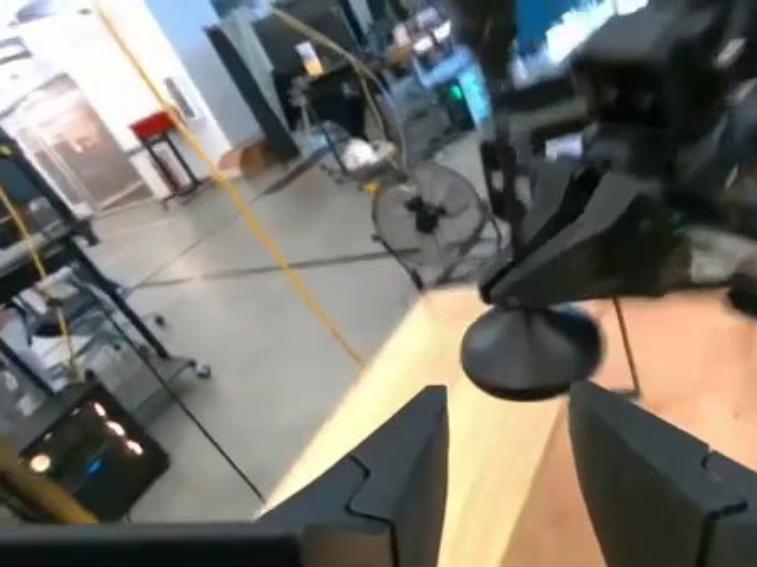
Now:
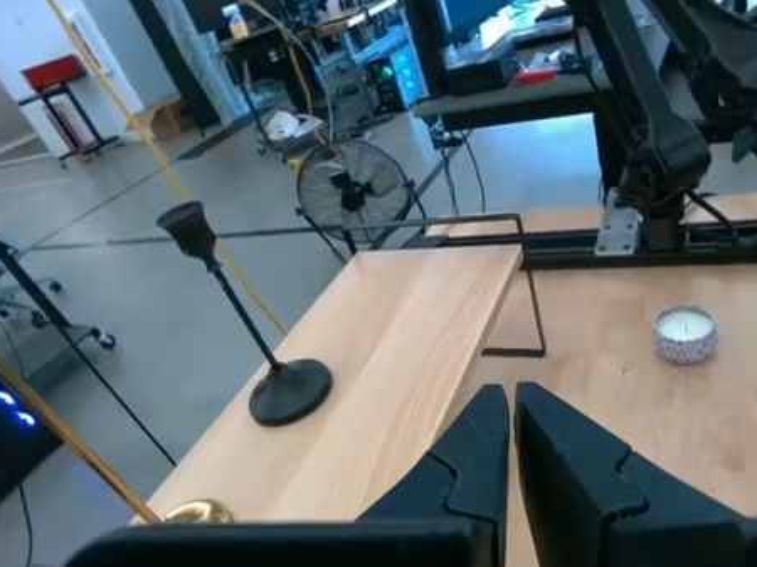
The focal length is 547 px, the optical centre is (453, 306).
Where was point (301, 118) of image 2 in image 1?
[375, 145]
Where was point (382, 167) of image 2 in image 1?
[454, 187]
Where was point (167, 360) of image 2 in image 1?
[257, 389]
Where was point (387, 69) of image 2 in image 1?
[456, 89]
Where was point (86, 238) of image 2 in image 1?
[186, 273]
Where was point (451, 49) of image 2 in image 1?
[519, 63]
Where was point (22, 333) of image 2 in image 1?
[132, 366]
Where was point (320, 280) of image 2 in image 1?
[395, 308]
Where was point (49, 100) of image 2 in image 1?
[152, 149]
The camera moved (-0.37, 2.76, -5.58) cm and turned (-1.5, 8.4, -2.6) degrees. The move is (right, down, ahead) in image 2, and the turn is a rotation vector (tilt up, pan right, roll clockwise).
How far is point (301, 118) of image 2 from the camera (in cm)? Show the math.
Match in image 1: (375, 145)
Lens distortion: small
Corrected for the turn = (375, 145) rotated by (1.5, -8.4, 2.6) degrees = (298, 119)
Shift in x = 298 - 301 = -3 px, too small to triangulate
Depth by eye ~ 472.1 cm
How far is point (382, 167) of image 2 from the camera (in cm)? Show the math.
Match in image 1: (454, 187)
Lens distortion: small
Corrected for the turn = (454, 187) rotated by (1.5, -8.4, 2.6) degrees = (379, 169)
Shift in x = 379 - 382 = -3 px, too small to triangulate
Depth by eye ~ 268.5 cm
